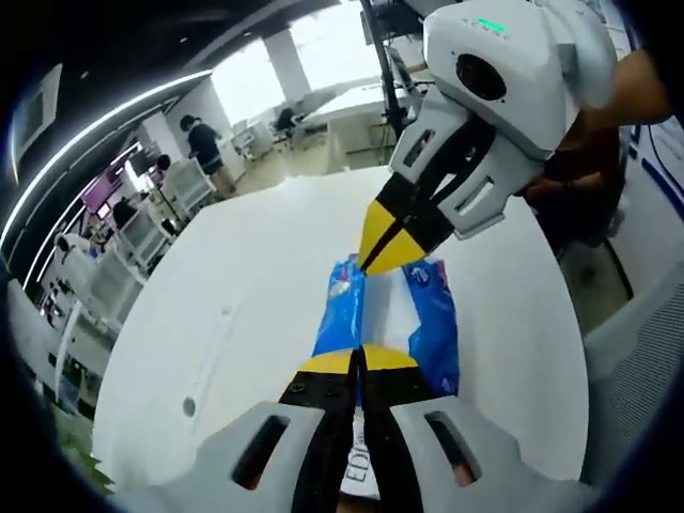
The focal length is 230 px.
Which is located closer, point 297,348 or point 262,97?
point 297,348

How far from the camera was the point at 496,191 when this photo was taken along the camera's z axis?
0.095m

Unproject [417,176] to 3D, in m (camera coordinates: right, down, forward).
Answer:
(0.038, -0.041, 0.122)

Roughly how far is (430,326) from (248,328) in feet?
1.075

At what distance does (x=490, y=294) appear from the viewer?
0.887 feet

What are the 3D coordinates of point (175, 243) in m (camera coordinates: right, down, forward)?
(-0.724, -0.018, 0.727)

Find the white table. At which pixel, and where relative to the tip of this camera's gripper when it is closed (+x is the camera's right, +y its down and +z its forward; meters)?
(246, 278), offset (-0.220, 0.015, 0.315)

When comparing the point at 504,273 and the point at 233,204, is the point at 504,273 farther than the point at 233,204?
No

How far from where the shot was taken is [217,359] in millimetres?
310

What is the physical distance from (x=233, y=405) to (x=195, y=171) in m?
2.749

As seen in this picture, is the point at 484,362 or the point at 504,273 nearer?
the point at 484,362

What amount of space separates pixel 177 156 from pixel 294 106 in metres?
3.499

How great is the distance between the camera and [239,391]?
0.261 metres

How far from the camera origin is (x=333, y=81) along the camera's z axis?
11.881 ft

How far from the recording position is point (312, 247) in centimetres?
44.8

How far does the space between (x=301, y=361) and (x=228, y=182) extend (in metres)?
3.622

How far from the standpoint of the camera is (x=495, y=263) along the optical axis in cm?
30.1

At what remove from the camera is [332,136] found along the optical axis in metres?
2.051
